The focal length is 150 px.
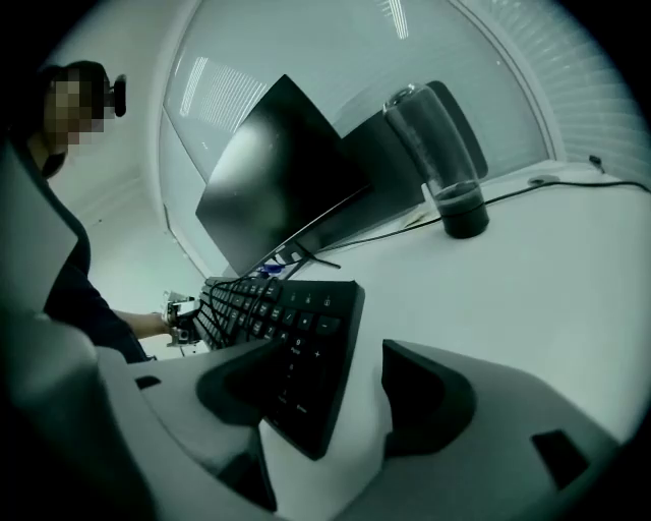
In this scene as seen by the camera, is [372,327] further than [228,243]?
No

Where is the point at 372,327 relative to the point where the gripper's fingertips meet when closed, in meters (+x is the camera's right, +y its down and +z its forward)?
(0.060, 0.021, 0.059)

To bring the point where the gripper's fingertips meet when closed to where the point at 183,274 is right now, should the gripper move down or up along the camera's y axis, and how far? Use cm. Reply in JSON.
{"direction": "down", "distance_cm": 11.9}

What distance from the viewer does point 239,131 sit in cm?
31.5

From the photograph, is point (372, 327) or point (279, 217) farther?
point (279, 217)

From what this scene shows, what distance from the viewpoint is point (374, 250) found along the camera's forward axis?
317 mm

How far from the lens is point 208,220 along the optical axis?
0.52m

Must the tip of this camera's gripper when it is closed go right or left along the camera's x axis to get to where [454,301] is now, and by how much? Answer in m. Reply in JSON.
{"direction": "right", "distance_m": 0.130}

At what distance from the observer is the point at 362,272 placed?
10.97 inches

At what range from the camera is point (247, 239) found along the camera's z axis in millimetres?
495

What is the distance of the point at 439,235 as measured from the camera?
21.2 centimetres

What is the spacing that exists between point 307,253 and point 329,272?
19.6cm

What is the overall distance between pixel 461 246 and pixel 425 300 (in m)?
0.10

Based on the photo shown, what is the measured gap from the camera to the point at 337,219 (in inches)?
18.49

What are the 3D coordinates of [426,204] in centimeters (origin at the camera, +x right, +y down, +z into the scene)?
(24.2, -14.3, 32.1)

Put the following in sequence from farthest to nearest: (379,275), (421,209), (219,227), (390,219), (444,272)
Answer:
1. (219,227)
2. (390,219)
3. (421,209)
4. (379,275)
5. (444,272)

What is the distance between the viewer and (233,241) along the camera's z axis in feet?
1.73

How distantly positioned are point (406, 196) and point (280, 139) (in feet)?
1.11

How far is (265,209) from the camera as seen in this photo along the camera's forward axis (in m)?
0.41

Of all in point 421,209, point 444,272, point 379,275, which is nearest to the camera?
point 444,272

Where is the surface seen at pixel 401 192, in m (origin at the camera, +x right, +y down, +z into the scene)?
(0.186, -0.176, 0.343)

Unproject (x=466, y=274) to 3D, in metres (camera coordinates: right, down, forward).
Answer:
(0.151, 0.012, 0.133)

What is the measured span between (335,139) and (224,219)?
17.98 inches

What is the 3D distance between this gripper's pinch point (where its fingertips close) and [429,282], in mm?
143

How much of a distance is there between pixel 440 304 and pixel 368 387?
0.10 meters

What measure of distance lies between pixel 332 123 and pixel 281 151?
0.18 metres
